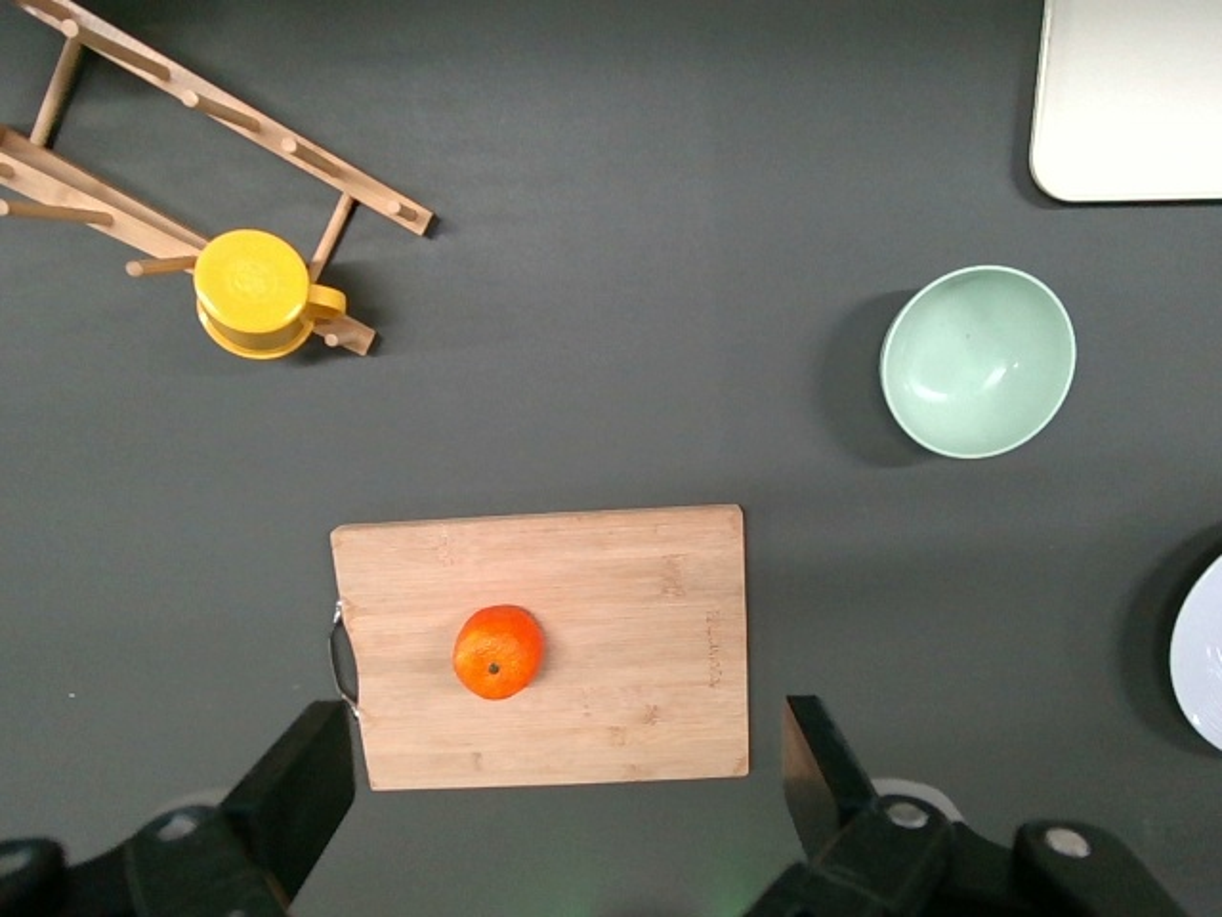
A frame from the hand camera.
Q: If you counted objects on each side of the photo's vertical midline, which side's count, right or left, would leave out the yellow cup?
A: right
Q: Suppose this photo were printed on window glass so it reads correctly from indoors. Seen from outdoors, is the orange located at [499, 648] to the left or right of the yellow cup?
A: left
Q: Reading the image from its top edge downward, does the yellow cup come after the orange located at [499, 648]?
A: no
